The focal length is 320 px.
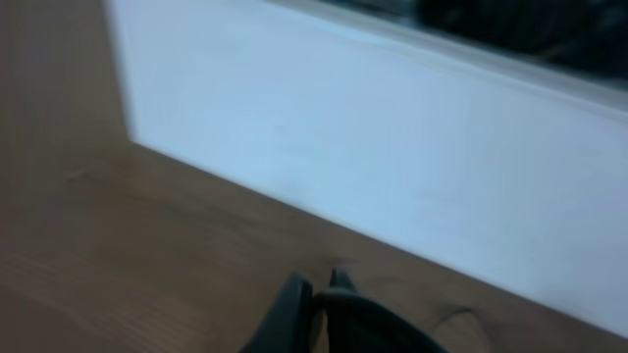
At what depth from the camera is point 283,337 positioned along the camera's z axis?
6.1 centimetres

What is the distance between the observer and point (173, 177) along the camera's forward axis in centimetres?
65.0

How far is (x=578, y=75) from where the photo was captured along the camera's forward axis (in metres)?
0.43

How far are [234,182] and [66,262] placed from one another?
30.8cm

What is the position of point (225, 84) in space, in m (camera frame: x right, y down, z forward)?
(-0.161, -0.162, 0.559)

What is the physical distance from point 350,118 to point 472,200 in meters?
0.24

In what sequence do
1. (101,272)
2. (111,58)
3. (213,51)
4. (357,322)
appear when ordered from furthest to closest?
(111,58)
(213,51)
(101,272)
(357,322)

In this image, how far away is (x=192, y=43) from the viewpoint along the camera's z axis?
0.54 meters

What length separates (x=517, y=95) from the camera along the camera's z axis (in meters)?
0.42

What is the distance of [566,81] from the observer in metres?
0.42

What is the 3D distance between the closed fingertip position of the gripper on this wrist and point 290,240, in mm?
504

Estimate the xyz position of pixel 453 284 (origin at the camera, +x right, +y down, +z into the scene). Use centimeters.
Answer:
(25.4, 20.0, 58.8)

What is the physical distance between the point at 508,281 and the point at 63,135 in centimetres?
85.2

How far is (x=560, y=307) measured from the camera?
1.891 ft

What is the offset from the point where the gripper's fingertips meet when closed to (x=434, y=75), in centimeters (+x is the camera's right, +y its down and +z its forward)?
(16.4, -17.4, 34.5)

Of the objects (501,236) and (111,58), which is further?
(111,58)

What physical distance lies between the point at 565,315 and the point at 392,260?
13.05 inches

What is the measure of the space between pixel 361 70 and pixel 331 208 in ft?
0.91

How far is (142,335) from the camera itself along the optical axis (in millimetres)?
414

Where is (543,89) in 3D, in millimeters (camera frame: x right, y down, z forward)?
(293, -113, 408)

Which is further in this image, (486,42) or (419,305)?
(419,305)

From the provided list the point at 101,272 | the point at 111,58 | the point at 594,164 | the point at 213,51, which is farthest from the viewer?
the point at 111,58

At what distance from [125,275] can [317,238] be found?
318 mm

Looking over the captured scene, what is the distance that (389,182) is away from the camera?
1.825 feet

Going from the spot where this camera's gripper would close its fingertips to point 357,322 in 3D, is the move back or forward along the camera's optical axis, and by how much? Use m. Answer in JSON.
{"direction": "back", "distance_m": 0.030}

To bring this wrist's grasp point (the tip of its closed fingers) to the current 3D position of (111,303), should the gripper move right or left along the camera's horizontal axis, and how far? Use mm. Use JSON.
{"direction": "left", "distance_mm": 284}

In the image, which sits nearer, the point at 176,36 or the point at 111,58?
the point at 176,36
